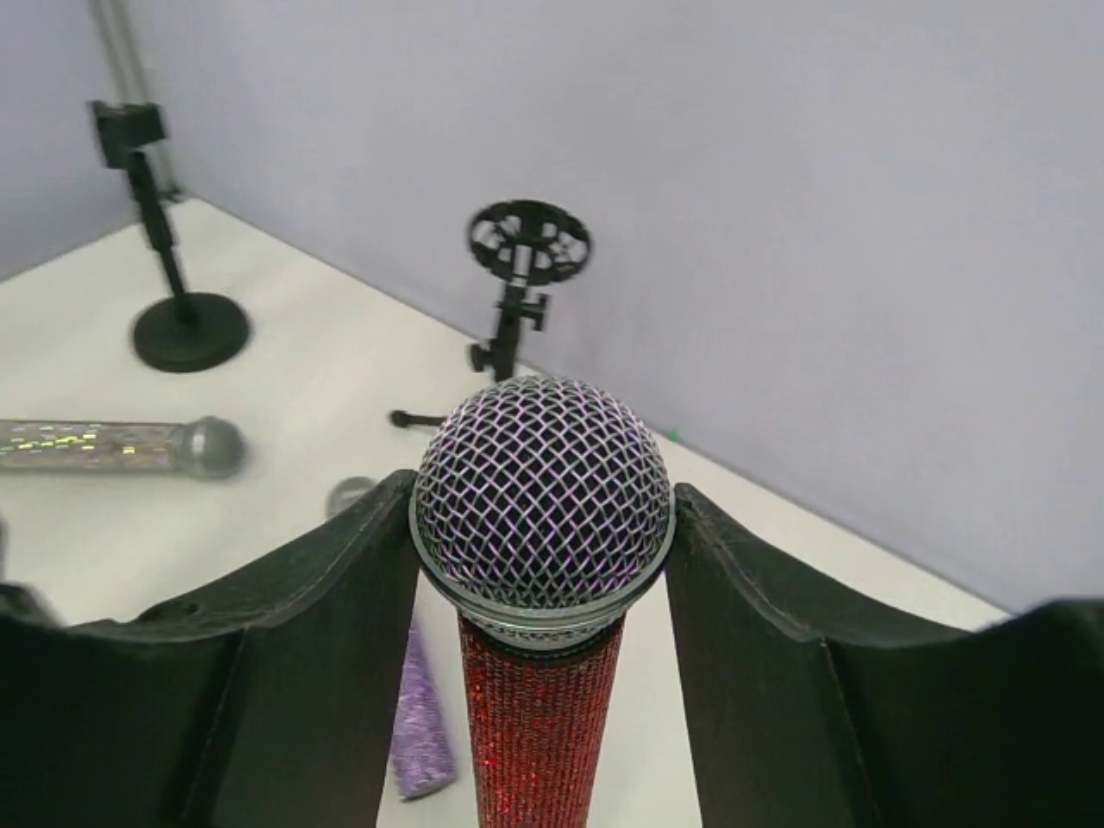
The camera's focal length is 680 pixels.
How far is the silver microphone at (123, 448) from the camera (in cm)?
55.2
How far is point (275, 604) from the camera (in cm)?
7.8
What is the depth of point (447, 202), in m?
0.659
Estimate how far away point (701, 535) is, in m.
0.110
